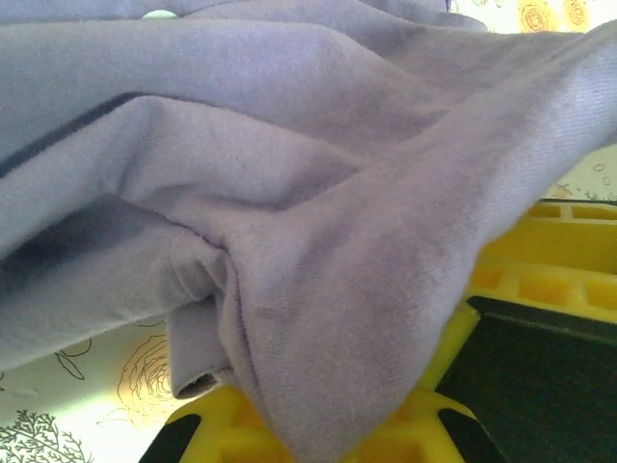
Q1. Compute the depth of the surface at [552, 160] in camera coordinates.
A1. It's roughly 6.4 centimetres from the lens.

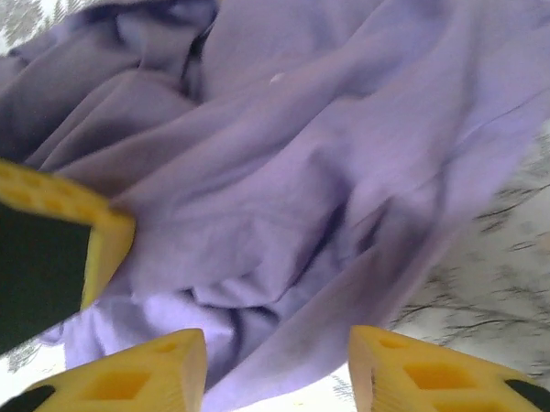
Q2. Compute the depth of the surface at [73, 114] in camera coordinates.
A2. It's roughly 20.3 centimetres from the lens.

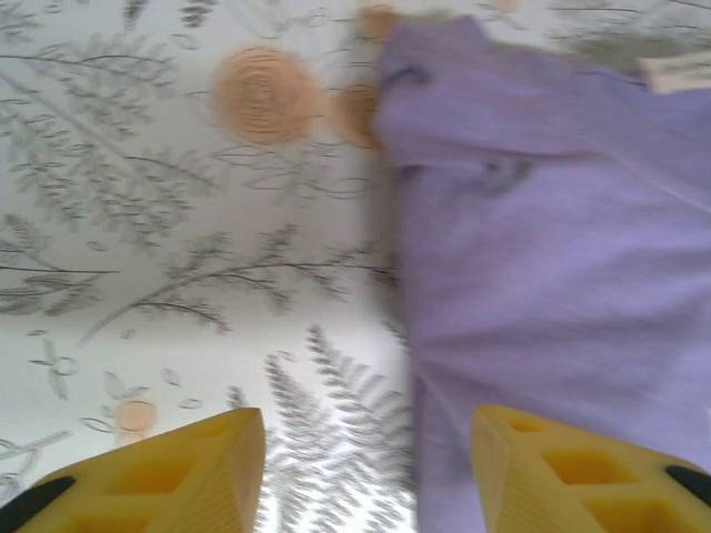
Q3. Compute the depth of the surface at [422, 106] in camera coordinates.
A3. It's roughly 13.6 centimetres from the lens.

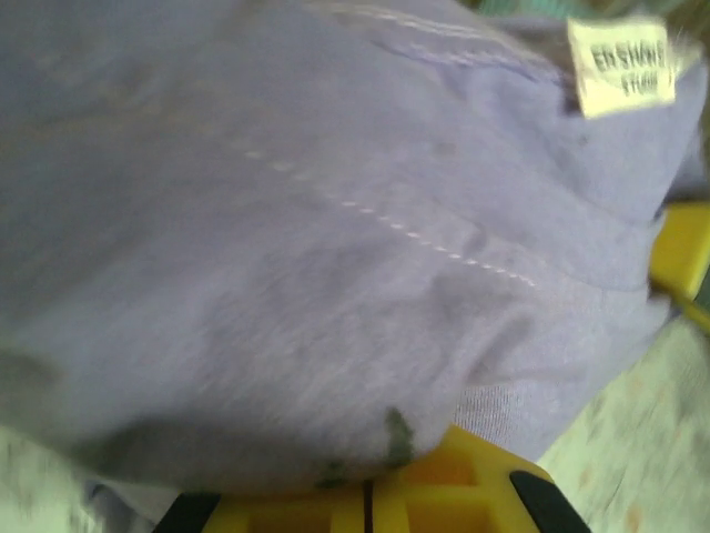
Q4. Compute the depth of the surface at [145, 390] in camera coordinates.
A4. It's roughly 6.9 centimetres from the lens.

